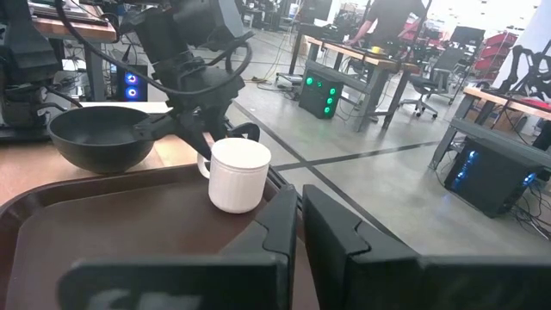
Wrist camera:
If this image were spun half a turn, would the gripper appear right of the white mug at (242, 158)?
No.
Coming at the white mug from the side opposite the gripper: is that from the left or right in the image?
Left.
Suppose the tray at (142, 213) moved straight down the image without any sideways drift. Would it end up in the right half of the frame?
No.
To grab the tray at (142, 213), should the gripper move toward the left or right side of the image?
Left.
